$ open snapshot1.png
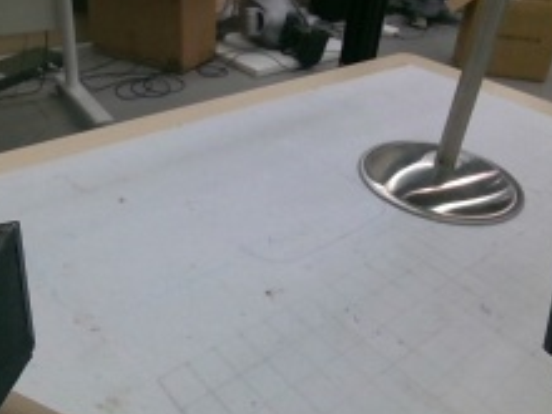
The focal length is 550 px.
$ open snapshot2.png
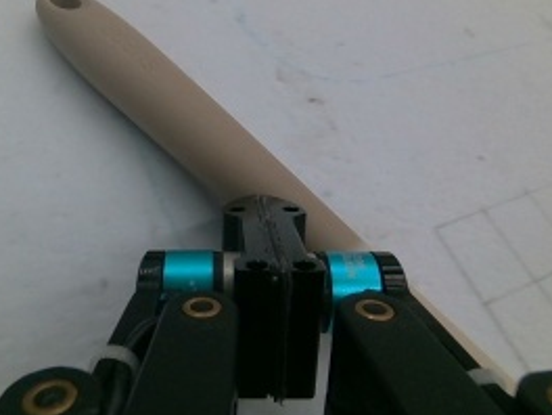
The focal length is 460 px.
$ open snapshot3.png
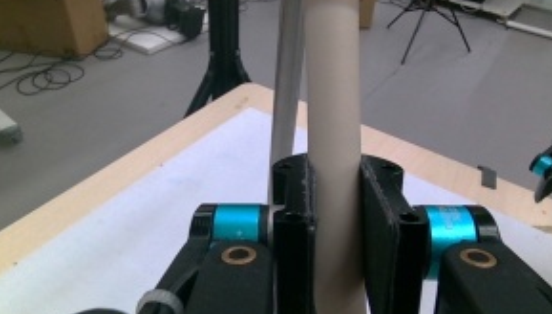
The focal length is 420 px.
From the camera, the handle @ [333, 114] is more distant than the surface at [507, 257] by 3.2 cm.
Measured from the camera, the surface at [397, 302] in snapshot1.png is 37.2 cm away.
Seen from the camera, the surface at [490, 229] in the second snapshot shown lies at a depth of 14.4 cm.
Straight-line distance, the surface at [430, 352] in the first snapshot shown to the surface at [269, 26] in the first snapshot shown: 249.8 cm.
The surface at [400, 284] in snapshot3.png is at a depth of 7.6 cm.
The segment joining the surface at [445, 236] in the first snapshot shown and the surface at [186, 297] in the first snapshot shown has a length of 21.5 cm.
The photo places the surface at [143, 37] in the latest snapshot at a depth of 233.2 cm.
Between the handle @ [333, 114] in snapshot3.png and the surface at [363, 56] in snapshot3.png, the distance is 249.4 cm.
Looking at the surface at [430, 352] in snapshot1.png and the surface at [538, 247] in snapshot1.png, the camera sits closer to the surface at [430, 352] in snapshot1.png.
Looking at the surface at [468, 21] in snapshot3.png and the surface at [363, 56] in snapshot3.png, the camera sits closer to the surface at [363, 56] in snapshot3.png.
